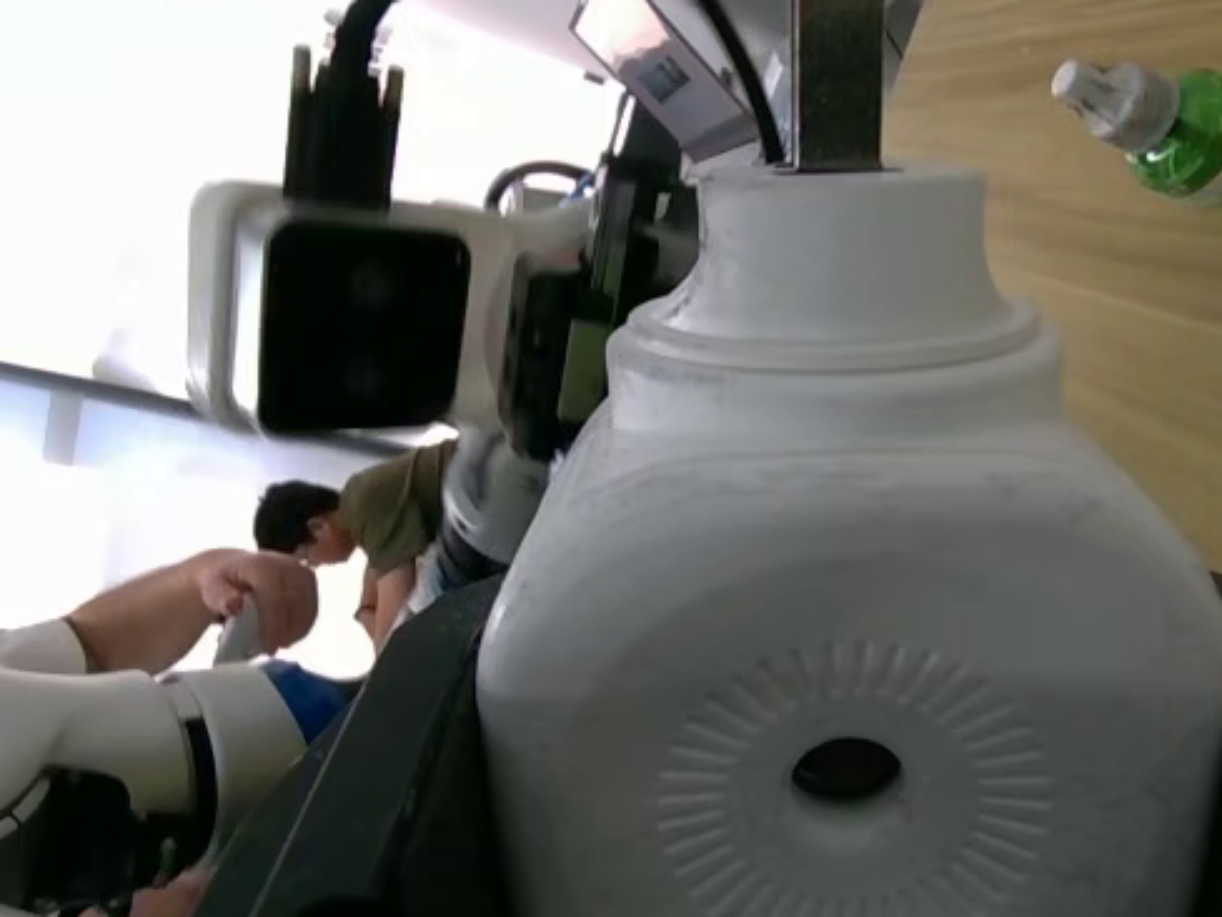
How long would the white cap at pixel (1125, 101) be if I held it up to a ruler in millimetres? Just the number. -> 44
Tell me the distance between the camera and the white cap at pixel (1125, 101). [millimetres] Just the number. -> 326
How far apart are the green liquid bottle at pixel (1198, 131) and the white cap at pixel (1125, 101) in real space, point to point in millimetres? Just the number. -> 29
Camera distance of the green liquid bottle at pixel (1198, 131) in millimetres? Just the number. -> 331
